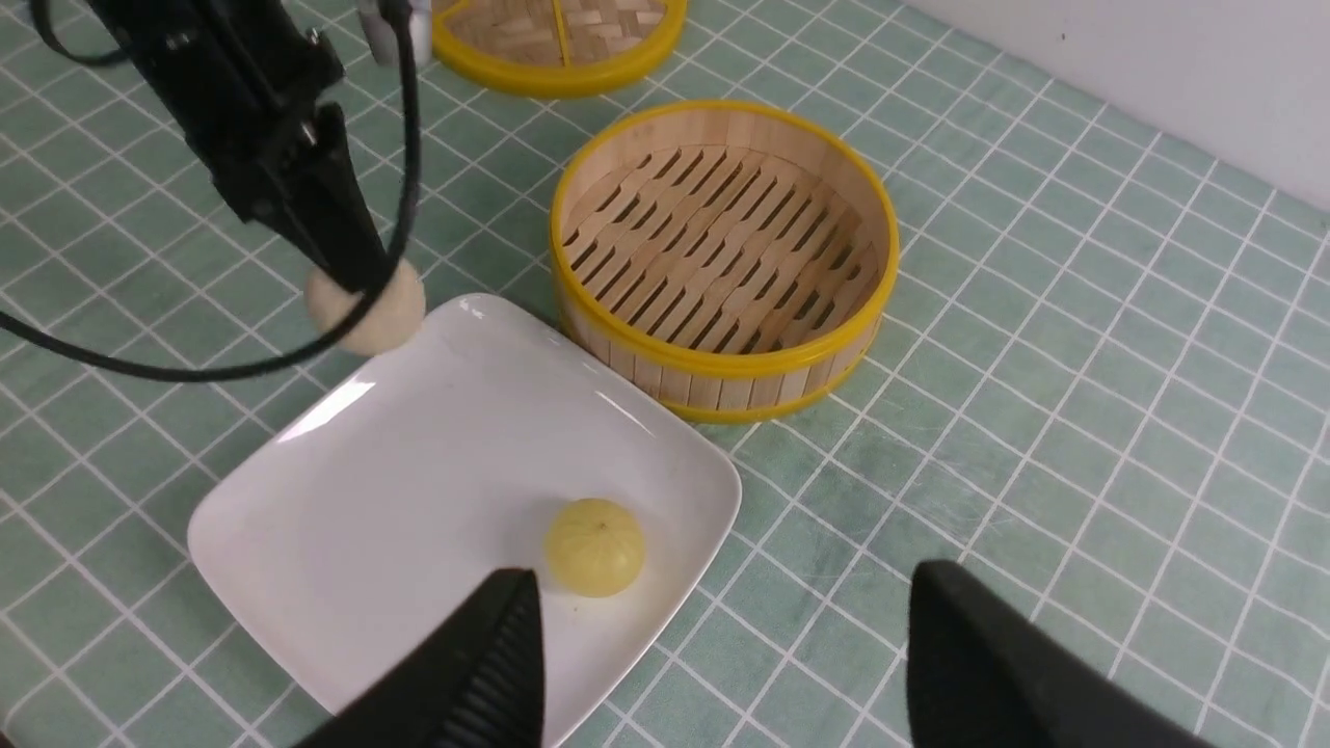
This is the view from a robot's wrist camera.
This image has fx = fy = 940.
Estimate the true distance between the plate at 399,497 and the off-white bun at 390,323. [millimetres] 127 mm
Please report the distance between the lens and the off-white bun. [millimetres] 469 mm
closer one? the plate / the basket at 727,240 The plate
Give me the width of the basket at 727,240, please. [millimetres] 228 mm
